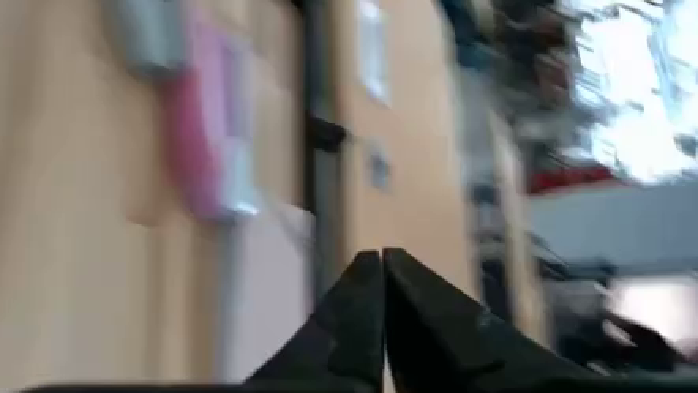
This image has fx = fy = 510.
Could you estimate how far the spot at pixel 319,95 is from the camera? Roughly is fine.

0.61 m.

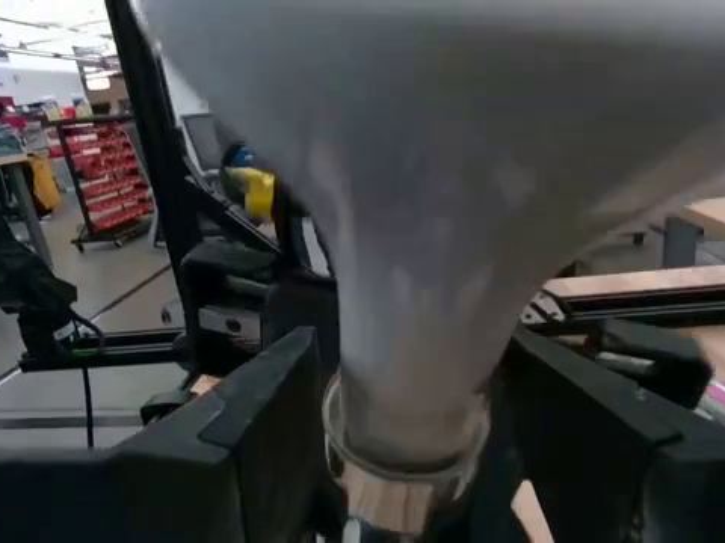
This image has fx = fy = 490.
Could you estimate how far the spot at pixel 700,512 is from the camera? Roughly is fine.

0.05 m.

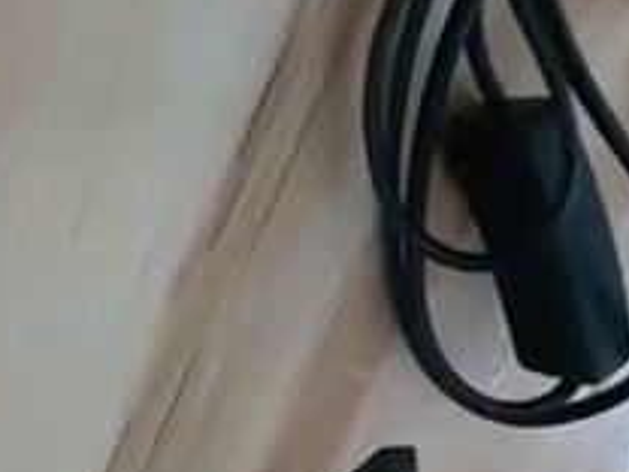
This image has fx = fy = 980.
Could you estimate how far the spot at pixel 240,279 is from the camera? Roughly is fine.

0.19 m.

